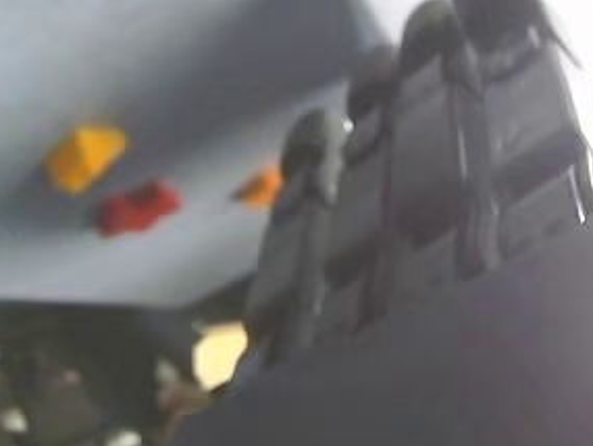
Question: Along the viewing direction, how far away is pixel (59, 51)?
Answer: 303 mm or so.

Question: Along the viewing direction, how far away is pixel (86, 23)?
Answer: 293 mm or so.

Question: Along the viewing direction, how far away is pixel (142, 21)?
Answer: 309 mm or so.

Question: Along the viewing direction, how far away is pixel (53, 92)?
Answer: 329 mm or so.

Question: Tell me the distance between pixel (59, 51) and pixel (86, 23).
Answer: Straight line: 21 mm.

